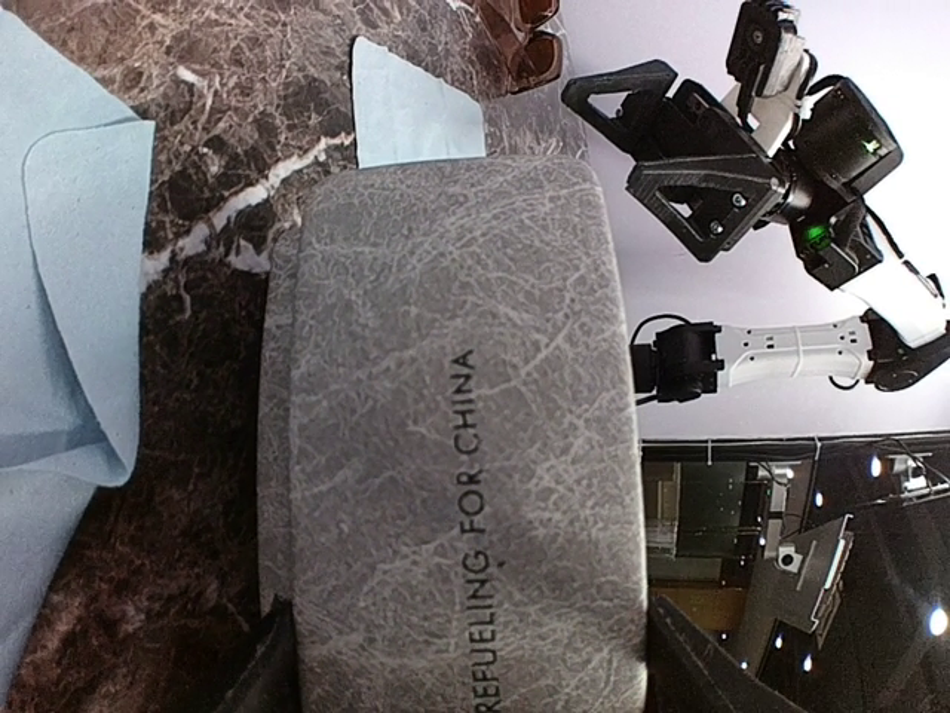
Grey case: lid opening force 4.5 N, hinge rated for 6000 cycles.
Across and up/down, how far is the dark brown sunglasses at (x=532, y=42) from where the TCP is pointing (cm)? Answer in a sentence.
Adjust 5.1 centimetres to the right and 17.5 centimetres up.
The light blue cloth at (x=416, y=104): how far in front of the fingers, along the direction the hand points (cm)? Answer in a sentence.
I'd say 18.7 centimetres.
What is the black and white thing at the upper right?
A robot arm with a gripper
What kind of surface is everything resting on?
It's a dark brown, marble-patterned surface with white veins.
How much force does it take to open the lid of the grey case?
It takes 4.5 N to open the lid.
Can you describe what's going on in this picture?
A grey marbled case with printed lettering is held close to the camera between dark gripper fingers, with pale blue cloth-like material to its left and behind it. A brown pair of glasses is partly visible at the top edge. On the right, a black and white robot arm stands out against a pale background, with a dark room and bright lights below it.
